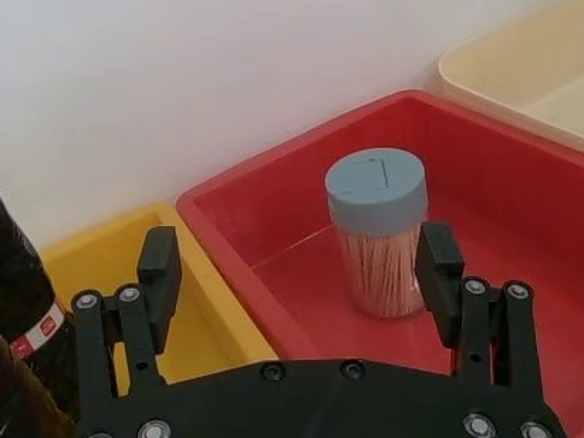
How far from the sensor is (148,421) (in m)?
0.10

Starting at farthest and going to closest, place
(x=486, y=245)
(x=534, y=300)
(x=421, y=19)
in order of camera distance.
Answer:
(x=421, y=19) → (x=486, y=245) → (x=534, y=300)

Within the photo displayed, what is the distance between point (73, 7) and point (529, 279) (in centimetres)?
29.1

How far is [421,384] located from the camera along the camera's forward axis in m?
0.11

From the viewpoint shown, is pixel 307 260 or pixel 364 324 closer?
pixel 364 324

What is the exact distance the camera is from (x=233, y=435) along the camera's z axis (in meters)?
0.10

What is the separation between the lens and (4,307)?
23.3cm

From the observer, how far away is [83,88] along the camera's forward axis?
0.979 ft

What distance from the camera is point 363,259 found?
296 mm

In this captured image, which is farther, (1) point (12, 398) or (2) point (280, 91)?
(2) point (280, 91)

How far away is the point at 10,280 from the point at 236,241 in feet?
0.49

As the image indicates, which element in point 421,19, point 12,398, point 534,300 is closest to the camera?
point 12,398

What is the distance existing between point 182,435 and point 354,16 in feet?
1.06

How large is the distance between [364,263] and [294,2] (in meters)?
0.17

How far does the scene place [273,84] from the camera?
0.35 m

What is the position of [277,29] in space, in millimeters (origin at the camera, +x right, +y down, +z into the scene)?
(-9, -118, 342)

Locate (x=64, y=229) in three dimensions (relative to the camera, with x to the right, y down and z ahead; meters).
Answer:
(-0.130, 0.006, 0.319)

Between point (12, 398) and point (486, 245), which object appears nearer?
point (12, 398)

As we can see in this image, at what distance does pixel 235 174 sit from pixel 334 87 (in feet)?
0.31

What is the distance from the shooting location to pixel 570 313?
300 millimetres

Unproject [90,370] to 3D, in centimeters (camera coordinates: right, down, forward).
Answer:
(-4.6, 3.4, 12.8)

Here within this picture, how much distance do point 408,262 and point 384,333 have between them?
0.142 ft

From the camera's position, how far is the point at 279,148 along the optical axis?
362 mm
